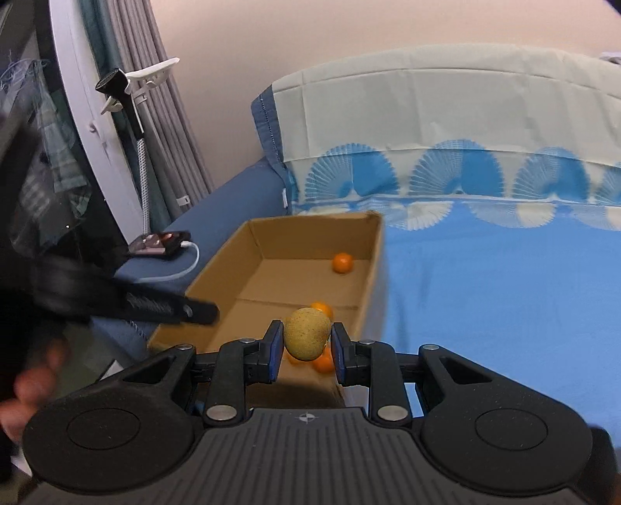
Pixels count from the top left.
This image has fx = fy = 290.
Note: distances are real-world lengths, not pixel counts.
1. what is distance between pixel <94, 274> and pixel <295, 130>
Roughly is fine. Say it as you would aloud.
Seventy-seven centimetres
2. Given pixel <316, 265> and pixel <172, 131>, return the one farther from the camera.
Pixel <172, 131>
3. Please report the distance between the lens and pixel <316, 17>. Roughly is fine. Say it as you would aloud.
Sixty-eight centimetres
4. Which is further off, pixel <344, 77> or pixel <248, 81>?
Pixel <248, 81>
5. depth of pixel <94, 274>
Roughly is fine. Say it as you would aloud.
Nine centimetres
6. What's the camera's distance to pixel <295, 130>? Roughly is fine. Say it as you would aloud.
Seventy-seven centimetres
